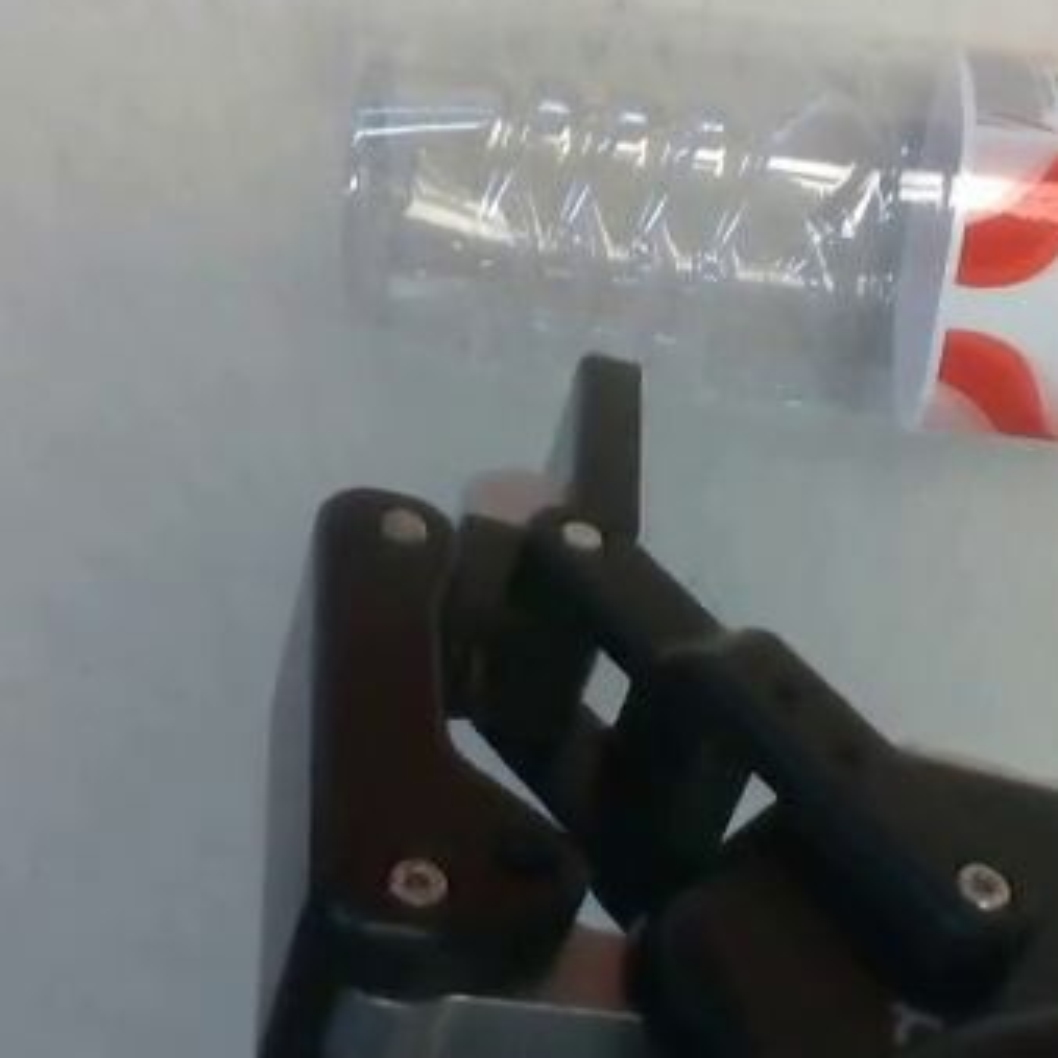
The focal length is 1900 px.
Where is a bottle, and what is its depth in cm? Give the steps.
Pixel: (912, 233)
Edges: (942, 427), (985, 54)
Size in pixels = sqrt((985 - 942)^2 + (427 - 54)^2) = 375 px
True size: about 6.6 cm
Distance = focal length * true size / size in pixels = 1900 * 6.6 / 375 = 33.4 cm
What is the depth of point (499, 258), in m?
0.39
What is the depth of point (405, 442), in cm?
42.4
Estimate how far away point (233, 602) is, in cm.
45.0
